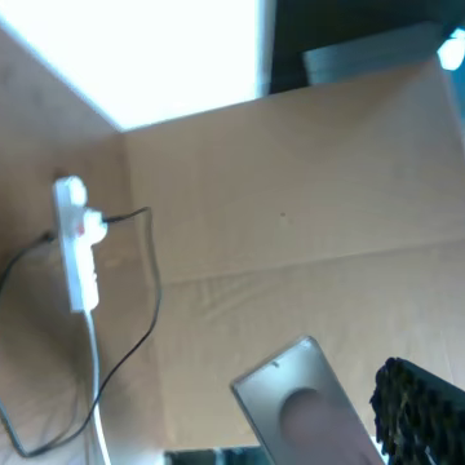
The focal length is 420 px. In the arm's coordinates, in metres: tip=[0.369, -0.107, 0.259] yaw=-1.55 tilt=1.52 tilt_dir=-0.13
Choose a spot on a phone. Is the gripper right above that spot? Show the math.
Phone: at (302, 417)
Going straight down, the gripper lands: left of the picture
Gap right in the picture ≈ 0.233 m
Gap up in the picture ≈ 0.120 m
Picture right, in the arm's axes = (cos(yaw), sin(yaw)) = (cos(-1.55), sin(-1.55)) = (0.021, -1.000)
Picture up, in the arm's axes = (-sin(yaw), cos(yaw)) = (1.000, 0.021)
Move = gap right × picture right + gap up × picture up = 0.233 × (0.021, -1.000) + 0.120 × (1.000, 0.021) = (0.125, -0.230) m
New position = tip + move = (0.369, -0.107) + (0.125, -0.230) = (0.494, -0.337) m
Length of the move = √(0.125² + (-0.230)²) = 0.262 m
Lined up (within 0.02 m)? 0.262 ≥ 0.02, so no
